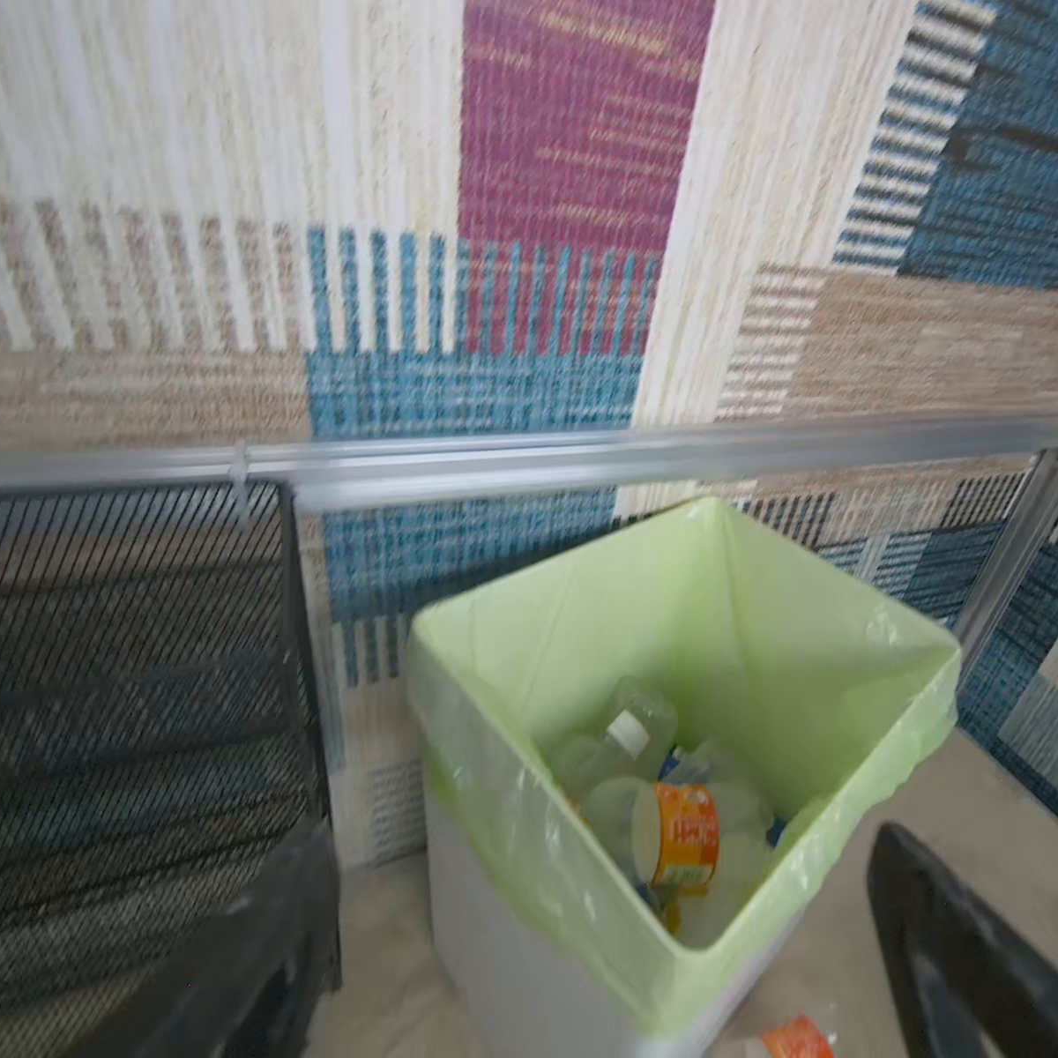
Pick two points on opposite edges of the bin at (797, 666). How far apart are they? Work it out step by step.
Real size ≈ 23.0 cm
Opposite edges: (421, 612), (803, 907)
Size in the image = √((803 - 421)² + (907 - 612)²) = 483 px
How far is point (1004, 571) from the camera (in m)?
0.76
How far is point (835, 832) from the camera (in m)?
0.27
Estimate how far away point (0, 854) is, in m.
0.39
